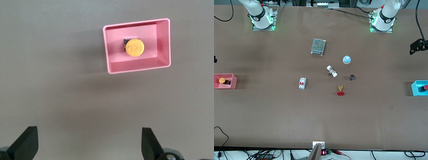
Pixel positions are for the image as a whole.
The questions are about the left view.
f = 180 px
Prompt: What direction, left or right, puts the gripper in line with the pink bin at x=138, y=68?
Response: right

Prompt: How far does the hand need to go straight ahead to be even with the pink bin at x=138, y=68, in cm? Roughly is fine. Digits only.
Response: 25

